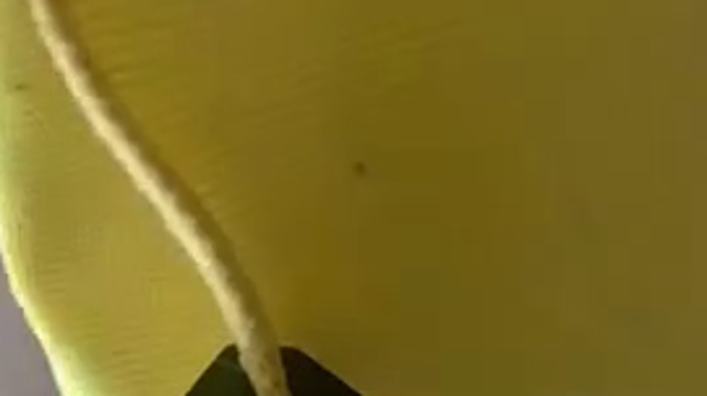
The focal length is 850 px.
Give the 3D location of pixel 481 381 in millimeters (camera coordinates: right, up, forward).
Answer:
(18, -27, 129)

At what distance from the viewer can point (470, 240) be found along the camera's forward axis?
126 mm

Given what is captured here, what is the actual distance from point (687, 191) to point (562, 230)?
0.054 feet

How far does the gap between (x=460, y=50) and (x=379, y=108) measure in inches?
0.52

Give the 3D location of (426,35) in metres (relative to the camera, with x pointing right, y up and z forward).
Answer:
(0.009, 0.022, 0.120)

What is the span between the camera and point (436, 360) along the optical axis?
0.128 meters

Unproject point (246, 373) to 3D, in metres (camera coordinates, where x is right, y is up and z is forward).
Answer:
(-0.012, -0.020, 0.094)

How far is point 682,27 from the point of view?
0.118m

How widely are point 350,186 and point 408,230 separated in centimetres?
1.1

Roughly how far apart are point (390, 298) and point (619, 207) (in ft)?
0.110

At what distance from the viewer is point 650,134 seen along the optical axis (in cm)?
12.2

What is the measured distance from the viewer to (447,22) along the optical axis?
0.395 ft

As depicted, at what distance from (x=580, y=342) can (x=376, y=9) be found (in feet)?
0.182

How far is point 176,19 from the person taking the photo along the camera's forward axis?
4.55 inches

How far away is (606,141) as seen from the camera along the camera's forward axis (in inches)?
4.81

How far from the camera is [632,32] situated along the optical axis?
0.391 ft

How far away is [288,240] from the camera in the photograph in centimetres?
12.2
